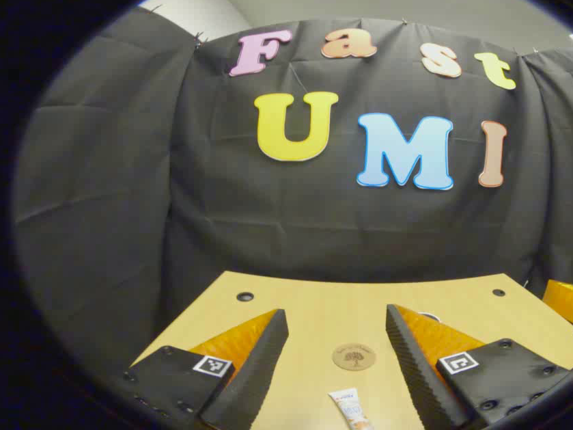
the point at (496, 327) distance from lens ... 0.267 m.
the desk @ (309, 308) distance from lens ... 0.521 m.
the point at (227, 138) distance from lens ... 1.073 m.
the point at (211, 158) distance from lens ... 1.098 m.
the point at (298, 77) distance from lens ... 0.966 m.
